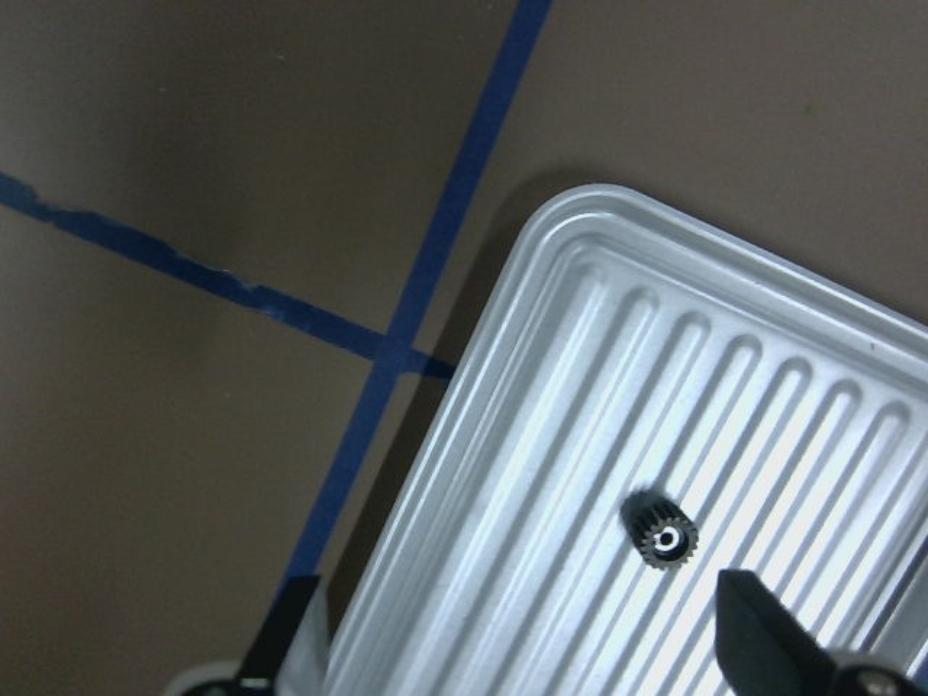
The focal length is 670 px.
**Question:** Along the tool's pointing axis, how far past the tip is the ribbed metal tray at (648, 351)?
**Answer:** 3.2 inches.

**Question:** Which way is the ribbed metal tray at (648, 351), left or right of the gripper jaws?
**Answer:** Right.

